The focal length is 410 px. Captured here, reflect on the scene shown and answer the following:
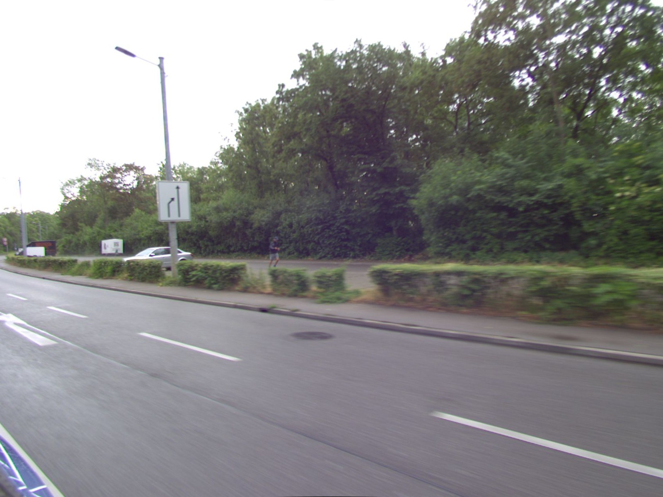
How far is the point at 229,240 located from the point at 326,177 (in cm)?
1487

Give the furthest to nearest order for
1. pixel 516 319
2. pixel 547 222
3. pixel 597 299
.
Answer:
pixel 547 222 → pixel 516 319 → pixel 597 299

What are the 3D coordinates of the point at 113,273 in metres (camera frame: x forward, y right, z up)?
(21.13, -11.13, -1.27)

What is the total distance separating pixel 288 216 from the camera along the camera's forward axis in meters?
38.0

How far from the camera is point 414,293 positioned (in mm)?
9336

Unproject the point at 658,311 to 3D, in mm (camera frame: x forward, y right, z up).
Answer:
(6504, 5153, -959)

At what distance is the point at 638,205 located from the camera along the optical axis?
16.3 meters

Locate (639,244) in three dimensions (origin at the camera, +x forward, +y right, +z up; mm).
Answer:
(16570, 12363, 140)

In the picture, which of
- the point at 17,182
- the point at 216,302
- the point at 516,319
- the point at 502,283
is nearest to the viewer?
the point at 516,319

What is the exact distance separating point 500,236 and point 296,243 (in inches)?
804

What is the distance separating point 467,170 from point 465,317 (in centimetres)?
1431

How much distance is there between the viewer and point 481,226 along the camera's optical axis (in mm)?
20698

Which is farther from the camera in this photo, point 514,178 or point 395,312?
point 514,178

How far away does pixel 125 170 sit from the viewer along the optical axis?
254 ft

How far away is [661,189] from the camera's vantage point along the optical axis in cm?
1559

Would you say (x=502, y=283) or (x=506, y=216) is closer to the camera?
(x=502, y=283)

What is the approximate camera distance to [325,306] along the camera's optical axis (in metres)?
10.1

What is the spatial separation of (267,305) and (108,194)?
80961 mm

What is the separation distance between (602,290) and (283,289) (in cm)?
790

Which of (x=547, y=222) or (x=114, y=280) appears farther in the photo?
(x=114, y=280)

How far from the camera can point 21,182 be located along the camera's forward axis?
43018 mm

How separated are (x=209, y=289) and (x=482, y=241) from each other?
45.0 feet

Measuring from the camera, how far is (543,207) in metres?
18.7
